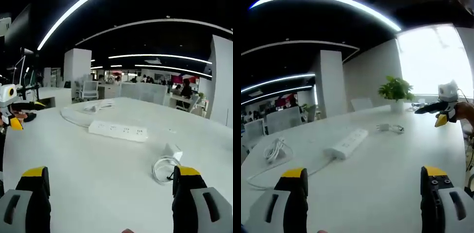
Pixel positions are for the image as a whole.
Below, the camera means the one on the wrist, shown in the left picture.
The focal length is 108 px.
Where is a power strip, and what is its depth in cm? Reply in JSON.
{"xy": [118, 131], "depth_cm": 35.1}
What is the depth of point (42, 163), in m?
0.214
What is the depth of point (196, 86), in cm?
309.5
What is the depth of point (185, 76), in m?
3.567
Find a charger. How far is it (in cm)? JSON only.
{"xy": [172, 151], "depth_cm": 23.5}
